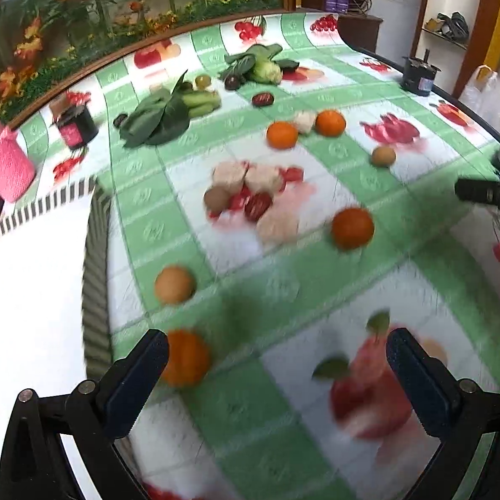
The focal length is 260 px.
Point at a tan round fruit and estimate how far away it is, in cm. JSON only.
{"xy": [175, 284], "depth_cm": 15.8}
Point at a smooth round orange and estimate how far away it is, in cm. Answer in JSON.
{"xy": [186, 358], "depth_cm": 13.0}
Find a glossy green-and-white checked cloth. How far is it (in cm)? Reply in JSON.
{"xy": [247, 400], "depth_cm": 14.1}
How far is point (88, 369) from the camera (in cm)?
11.9
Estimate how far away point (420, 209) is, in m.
0.212
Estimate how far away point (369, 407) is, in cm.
13.5
